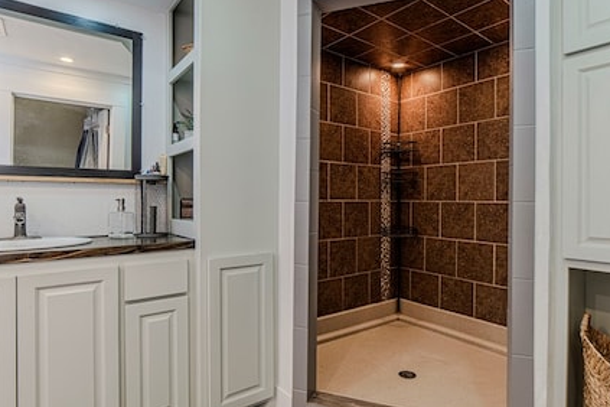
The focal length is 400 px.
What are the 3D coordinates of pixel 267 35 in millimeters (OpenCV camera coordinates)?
(-190, -884, 2120)

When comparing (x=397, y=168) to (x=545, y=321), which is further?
(x=397, y=168)

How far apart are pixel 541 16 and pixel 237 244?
170 centimetres

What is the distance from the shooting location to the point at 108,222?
2.21 meters

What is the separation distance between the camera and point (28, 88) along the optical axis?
6.71 feet

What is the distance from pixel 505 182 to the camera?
2.92m

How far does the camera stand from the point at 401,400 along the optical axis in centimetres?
217

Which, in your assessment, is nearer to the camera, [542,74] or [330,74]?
[542,74]

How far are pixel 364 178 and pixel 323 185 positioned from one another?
45cm

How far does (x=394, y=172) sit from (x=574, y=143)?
7.05 ft

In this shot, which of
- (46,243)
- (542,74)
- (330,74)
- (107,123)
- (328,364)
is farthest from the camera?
(330,74)

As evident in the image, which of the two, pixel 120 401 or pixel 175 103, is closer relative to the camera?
pixel 120 401

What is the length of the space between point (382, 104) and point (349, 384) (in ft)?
7.74

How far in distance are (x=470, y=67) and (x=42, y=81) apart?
9.41ft

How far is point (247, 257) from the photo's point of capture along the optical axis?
206 centimetres

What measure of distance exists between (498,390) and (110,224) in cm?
234

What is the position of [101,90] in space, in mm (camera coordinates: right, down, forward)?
(-1091, -614, 2240)

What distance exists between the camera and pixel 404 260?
3710mm

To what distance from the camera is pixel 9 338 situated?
155cm

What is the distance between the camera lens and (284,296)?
2.15 m

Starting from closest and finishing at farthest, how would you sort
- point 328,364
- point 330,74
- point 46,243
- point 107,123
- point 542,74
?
point 542,74, point 46,243, point 107,123, point 328,364, point 330,74

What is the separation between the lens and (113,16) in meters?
2.27

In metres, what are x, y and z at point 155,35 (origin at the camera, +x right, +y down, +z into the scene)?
(-0.87, -0.98, 2.39)
